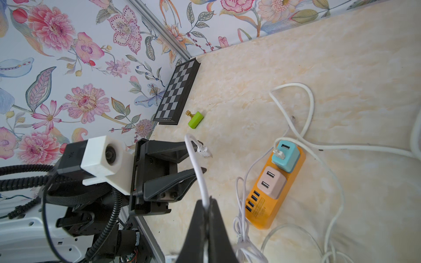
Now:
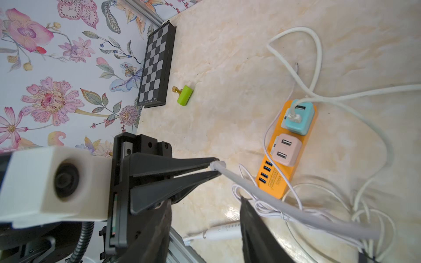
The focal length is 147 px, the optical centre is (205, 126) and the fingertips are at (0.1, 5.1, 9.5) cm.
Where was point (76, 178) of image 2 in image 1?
[114, 155]
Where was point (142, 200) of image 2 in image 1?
[151, 189]
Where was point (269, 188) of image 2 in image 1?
[253, 217]
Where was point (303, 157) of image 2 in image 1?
[288, 194]
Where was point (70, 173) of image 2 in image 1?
[112, 152]
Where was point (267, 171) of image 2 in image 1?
[254, 200]
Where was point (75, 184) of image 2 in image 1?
[114, 158]
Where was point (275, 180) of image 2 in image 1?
[260, 210]
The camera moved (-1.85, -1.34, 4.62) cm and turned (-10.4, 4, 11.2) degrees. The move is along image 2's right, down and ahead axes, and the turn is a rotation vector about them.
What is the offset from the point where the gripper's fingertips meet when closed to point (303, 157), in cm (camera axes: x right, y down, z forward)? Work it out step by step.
Same point in image 1: (288, 194)
Lens distortion: small
Without the rotation = (288, 194) rotated by (10.4, -4, -11.2) degrees = (279, 148)
Shift in x = 279 - 303 = -24 px
Pixels from centre = 279 - 205 = 74 px
Depth = (focal length × move right - pixels from centre × move ahead) / shift = (147 × (-1.85) - 74 × 4.62) / (-24) = (-271.95 - 341.88) / (-24) = -613.83 / (-24) = 25.6 cm
Right of the camera ≈ 17.0 cm
Down from the camera ≈ 5.0 cm
Offset = (right, down, depth) - fingertips = (17.0, 5.0, 25.6) - (0.1, 5.1, 9.5) = (16.9, -0.1, 16.1) cm
Between the fingers? no
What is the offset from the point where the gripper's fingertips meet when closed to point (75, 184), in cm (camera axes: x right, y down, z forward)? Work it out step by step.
Same point in image 1: (114, 158)
Lens distortion: small
Without the rotation = (114, 158) rotated by (10.4, -4, -11.2) degrees = (108, 150)
Shift in y = 150 - 184 = -34 px
Pixels from centre = 150 - 126 = 24 px
Depth = (focal length × move down - pixels from centre × move ahead) / shift = (147 × (-1.34) - 24 × 4.62) / (-34) = (-196.98 - 110.88) / (-34) = -307.86 / (-34) = 9.1 cm
Right of the camera ≈ -8.0 cm
Down from the camera ≈ 3.4 cm
Offset = (right, down, depth) - fingertips = (-8.0, 3.4, 9.1) - (0.1, 5.1, 9.5) = (-8.1, -1.7, -0.4) cm
Between the fingers? no
